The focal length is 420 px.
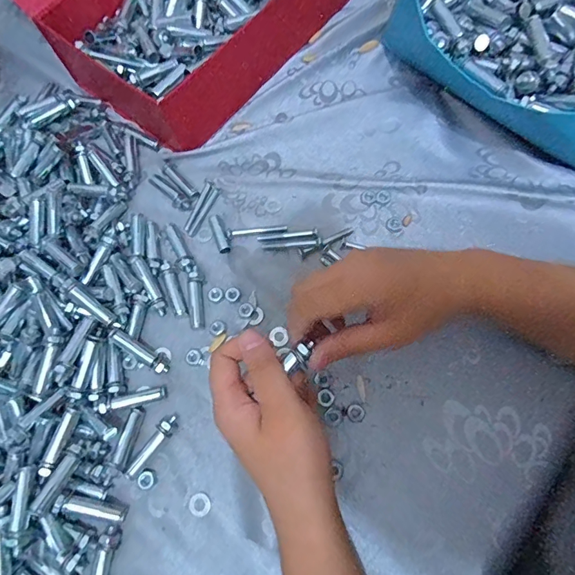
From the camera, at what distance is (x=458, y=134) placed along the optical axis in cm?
41.1

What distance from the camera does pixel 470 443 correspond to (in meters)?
0.319

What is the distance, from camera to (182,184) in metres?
0.403

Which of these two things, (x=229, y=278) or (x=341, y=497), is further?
(x=229, y=278)

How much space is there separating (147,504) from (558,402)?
324 millimetres

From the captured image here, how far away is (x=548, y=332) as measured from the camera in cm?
30.6

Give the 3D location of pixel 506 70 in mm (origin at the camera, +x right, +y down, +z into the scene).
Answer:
(180, -177, 341)

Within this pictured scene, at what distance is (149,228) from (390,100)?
0.898 feet

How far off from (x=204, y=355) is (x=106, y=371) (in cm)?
8.2

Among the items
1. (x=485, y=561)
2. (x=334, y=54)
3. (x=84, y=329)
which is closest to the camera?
(x=485, y=561)

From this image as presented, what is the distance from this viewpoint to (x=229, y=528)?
0.311 meters

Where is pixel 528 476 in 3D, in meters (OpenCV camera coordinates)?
(0.178, 0.139, 0.308)

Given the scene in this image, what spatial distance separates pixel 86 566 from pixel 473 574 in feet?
0.900

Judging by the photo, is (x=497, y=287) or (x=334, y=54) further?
(x=334, y=54)

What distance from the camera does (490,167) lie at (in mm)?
396

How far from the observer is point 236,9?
40.9 centimetres

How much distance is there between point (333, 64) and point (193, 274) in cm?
28.1

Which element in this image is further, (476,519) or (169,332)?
(169,332)

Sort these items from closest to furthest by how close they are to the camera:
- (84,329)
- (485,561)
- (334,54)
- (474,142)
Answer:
(485,561)
(84,329)
(474,142)
(334,54)

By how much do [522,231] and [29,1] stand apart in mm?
516

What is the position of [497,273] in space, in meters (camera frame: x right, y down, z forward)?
(0.148, -0.010, 0.293)

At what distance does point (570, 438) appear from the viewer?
0.311m

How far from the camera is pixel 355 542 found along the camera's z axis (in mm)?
298
